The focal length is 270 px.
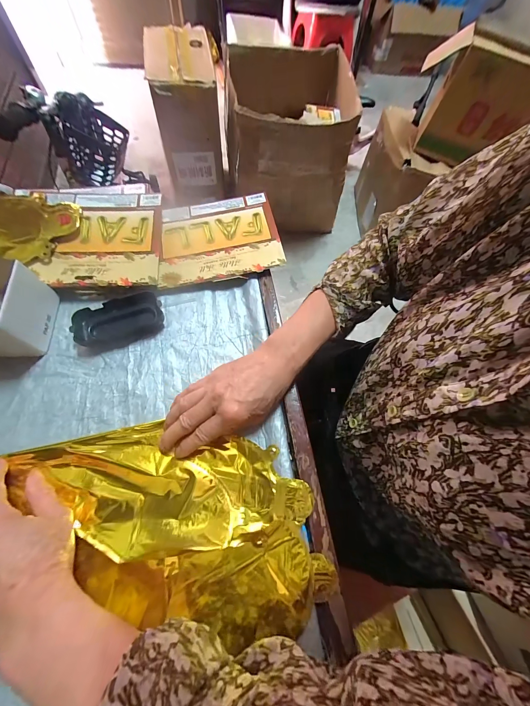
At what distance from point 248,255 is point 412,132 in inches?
64.43

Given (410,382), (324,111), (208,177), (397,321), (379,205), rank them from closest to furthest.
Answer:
(410,382) < (397,321) < (324,111) < (208,177) < (379,205)

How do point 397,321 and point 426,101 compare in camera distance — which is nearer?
point 397,321

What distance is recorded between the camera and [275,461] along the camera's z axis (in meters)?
0.309

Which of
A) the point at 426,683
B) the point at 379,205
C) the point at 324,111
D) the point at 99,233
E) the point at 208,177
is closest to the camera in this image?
the point at 426,683

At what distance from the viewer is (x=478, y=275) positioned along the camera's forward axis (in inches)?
8.77

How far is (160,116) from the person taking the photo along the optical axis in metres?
1.123

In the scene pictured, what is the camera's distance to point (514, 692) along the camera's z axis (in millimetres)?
132

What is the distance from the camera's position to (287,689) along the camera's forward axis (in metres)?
0.167

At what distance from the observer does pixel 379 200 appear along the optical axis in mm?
1455

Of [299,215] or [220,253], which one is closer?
[220,253]

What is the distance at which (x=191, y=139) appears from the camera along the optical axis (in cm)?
121.2

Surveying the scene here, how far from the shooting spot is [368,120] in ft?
5.850

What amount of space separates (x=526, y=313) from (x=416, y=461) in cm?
13.4

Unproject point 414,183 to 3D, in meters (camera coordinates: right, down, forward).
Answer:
(0.788, -0.894, 1.414)

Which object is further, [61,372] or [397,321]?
[61,372]

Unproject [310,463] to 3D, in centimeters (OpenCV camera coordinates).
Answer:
(5.1, 12.5, 30.5)

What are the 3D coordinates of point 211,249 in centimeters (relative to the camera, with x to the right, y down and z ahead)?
(-8.2, -16.0, 41.6)

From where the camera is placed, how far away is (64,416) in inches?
12.80

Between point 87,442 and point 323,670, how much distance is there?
1.014 feet

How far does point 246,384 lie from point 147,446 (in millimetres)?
141

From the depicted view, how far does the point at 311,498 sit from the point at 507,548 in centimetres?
16.4

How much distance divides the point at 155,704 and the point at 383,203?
1.828 m
